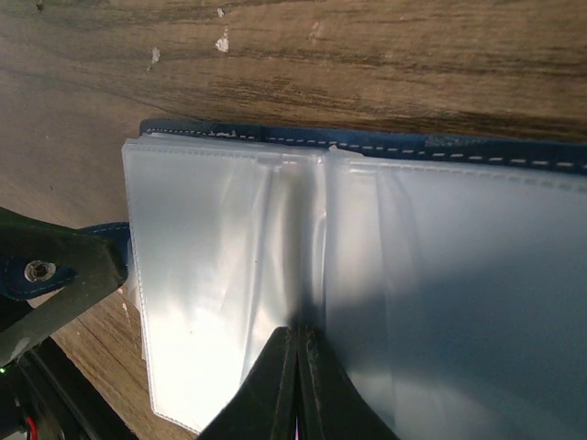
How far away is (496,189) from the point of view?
0.202 ft

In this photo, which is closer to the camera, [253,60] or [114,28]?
[253,60]

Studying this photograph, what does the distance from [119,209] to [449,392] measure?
141 millimetres

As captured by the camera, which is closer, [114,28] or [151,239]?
[151,239]

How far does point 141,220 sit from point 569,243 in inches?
4.07

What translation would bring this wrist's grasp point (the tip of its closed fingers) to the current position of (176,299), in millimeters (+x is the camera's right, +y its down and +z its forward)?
(-37, -10, 15)

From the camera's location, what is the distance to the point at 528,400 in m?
0.065

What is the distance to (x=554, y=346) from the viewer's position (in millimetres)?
61

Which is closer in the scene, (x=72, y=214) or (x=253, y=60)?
(x=253, y=60)

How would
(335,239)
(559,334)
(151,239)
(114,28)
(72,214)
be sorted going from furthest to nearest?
(72,214) > (114,28) > (151,239) > (335,239) > (559,334)

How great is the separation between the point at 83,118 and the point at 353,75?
135mm

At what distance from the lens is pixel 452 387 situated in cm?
7.3

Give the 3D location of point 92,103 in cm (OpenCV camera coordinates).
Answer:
(-8.5, -5.0, 15.1)

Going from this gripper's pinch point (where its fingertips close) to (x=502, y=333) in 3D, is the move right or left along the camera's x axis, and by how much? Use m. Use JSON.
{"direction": "right", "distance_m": 0.037}

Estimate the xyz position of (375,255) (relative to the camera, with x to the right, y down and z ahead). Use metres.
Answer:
(0.018, 0.008, 0.077)

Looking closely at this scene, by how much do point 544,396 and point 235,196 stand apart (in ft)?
0.247

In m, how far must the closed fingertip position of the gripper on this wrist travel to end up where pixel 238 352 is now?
0.020

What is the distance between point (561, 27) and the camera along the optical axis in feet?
0.179

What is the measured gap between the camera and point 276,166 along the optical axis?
0.082 metres

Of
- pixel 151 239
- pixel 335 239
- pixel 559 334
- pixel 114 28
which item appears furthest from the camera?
pixel 114 28

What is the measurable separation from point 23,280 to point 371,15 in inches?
5.03

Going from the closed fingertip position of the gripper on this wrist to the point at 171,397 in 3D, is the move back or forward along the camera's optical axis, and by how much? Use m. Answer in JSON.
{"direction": "forward", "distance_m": 0.028}

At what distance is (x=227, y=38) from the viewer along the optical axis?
3.79 inches

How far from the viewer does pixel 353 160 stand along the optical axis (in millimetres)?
75

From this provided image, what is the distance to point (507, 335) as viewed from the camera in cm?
6.5

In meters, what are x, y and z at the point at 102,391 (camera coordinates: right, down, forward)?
(-0.116, 0.106, 0.218)
